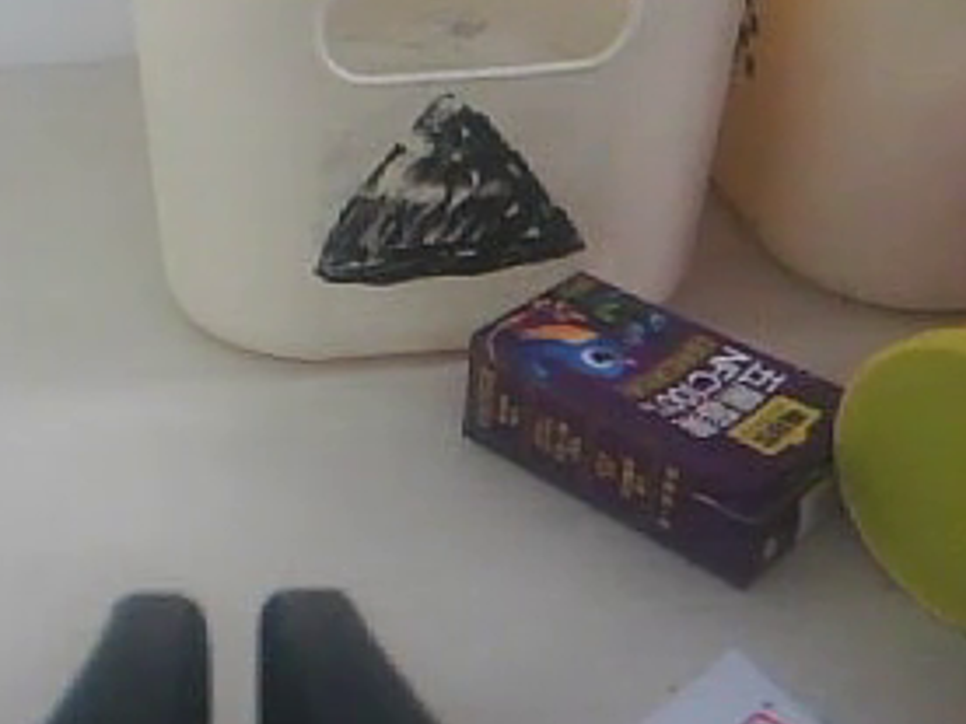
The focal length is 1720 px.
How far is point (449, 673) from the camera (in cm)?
37.8
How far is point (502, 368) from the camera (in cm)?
43.2
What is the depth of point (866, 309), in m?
0.50
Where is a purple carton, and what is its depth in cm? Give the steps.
Position in the image: (652, 424)
Edge pixels: (476, 330), (807, 496)
Size in the image = sqrt((807 - 476)**2 + (496 - 330)**2) = 370 px
Actual size ~ 9.4 cm
Distance = focal length * actual size / size in the image = 1720 * 9.4 / 370 = 43.7 cm
